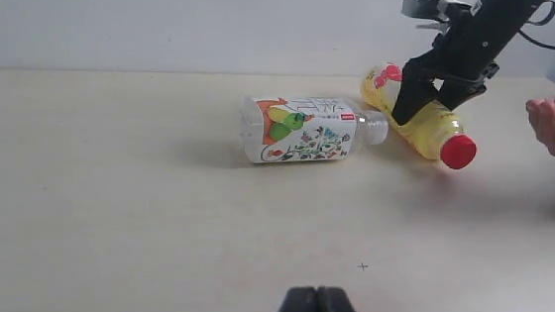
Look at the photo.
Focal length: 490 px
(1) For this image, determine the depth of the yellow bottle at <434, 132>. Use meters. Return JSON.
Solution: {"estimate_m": 0.599}
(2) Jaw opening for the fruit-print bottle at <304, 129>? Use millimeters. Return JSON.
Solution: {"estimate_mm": 72}
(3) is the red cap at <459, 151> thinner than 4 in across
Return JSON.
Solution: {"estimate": true}
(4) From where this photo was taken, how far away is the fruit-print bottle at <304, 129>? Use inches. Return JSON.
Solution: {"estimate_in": 20.8}
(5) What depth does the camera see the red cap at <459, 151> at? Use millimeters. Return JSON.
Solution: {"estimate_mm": 588}
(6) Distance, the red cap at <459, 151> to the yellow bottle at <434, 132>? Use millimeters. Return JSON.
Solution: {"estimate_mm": 38}
